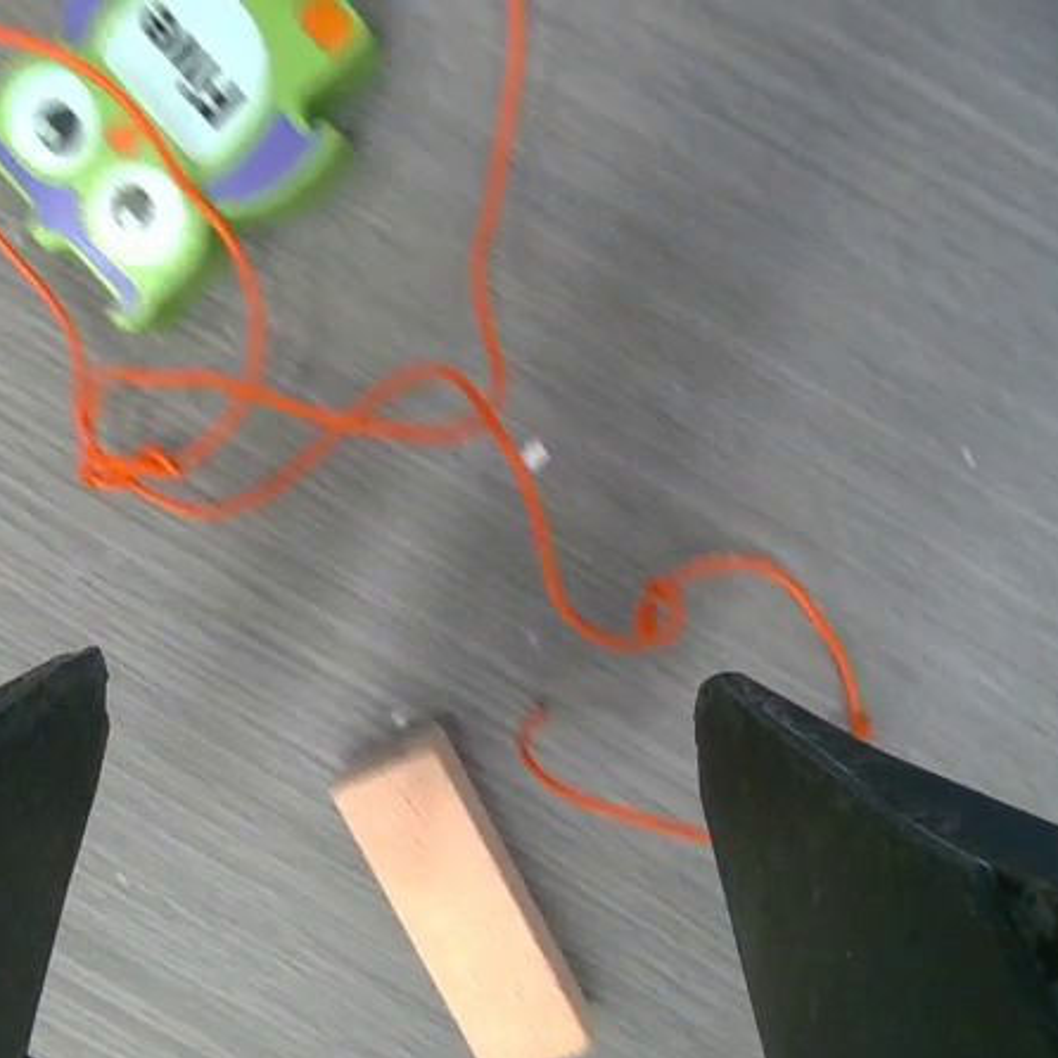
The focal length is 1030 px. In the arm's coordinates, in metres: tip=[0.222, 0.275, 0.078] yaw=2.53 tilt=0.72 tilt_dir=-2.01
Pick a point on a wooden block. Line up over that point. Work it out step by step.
Wooden block: at (413, 812)
Where the gripper would land: (447, 601)
Error right in the image ≈ -0.004 m
Error up in the image ≈ -0.041 m
Image right, in the arm's axes = (cos(yaw), sin(yaw)) = (cos(2.53), sin(2.53)) = (-0.819, 0.574)
Image up, in the arm's axes = (-sin(yaw), cos(yaw)) = (-0.574, -0.819)
Move = error right × image right + error up × image up = -0.004 × (-0.819, 0.574) + (-0.041) × (-0.574, -0.819) = (0.027, 0.031) m
Goal = tip + move = (0.222, 0.275) + (0.027, 0.031) = (0.249, 0.306) m
Distance to move = √(0.027² + 0.031²) = 0.041 m
Already lined up (within 0.02 m)? 0.041 ≥ 0.02, so no
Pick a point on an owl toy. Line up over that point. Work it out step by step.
Owl toy: at (231, 69)
Where the gripper would land: (447, 601)
Error right in the image ≈ -0.036 m
Error up in the image ≈ 0.098 m
Image right, in the arm's axes = (cos(yaw), sin(yaw)) = (cos(2.53), sin(2.53)) = (-0.819, 0.574)
Image up, in the arm's axes = (-sin(yaw), cos(yaw)) = (-0.574, -0.819)
Move = error right × image right + error up × image up = -0.036 × (-0.819, 0.574) + 0.098 × (-0.574, -0.819) = (-0.027, -0.101) m
Goal = tip + move = (0.222, 0.275) + (-0.027, -0.101) = (0.195, 0.174) m
Distance to move = √((-0.027)² + (-0.101)²) = 0.105 m
Already lined up (within 0.02 m)? 0.105 ≥ 0.02, so no
